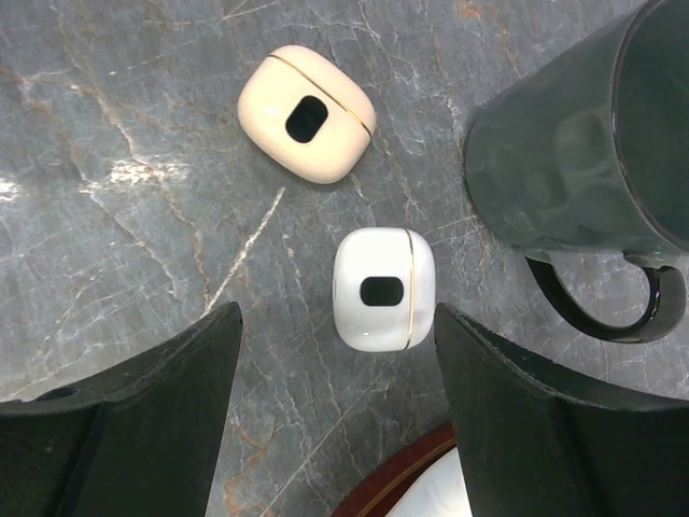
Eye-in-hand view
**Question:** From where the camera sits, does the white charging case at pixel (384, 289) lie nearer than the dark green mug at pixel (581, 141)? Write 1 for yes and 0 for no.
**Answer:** 0

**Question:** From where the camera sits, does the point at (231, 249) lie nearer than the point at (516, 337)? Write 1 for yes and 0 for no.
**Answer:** 1

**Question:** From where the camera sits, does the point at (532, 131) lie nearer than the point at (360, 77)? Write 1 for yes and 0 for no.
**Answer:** 1

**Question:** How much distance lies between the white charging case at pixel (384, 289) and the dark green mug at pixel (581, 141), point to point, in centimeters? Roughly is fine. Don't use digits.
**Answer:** Nine centimetres

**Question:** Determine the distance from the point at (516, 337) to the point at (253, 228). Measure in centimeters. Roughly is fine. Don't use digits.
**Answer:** Fifteen centimetres

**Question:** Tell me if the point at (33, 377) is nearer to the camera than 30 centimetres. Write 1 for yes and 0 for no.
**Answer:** 1

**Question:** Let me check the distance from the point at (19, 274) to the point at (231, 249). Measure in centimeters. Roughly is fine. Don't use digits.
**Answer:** Eight centimetres

